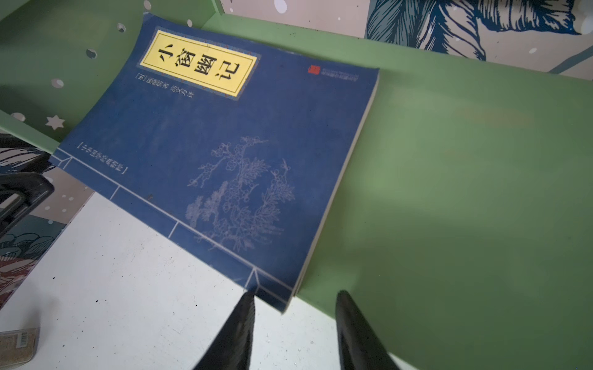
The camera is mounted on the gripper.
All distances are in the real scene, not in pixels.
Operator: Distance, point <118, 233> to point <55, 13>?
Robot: I'd say 43.7 cm.
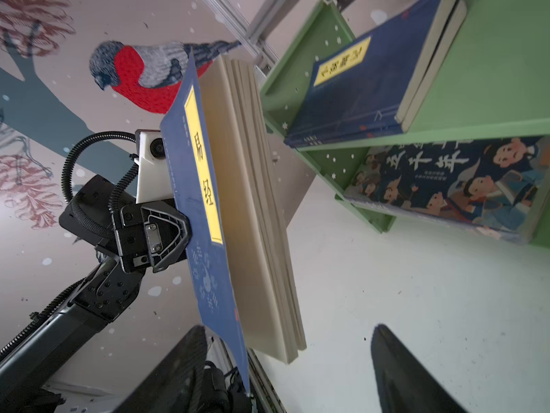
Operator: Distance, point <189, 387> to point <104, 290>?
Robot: I'd say 30.4 cm.
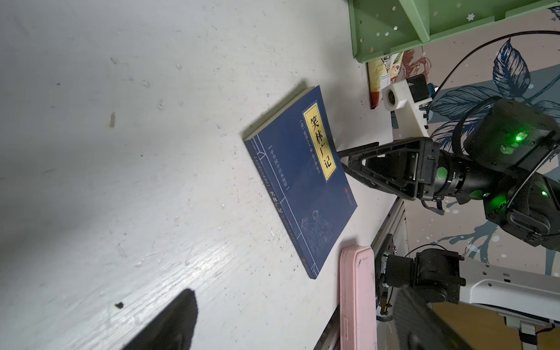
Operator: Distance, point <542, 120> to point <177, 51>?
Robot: I'd say 36.6 cm.
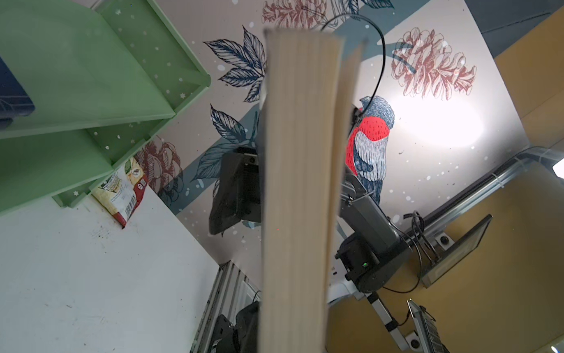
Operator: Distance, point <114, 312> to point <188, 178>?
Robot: I'd say 41.0 cm.
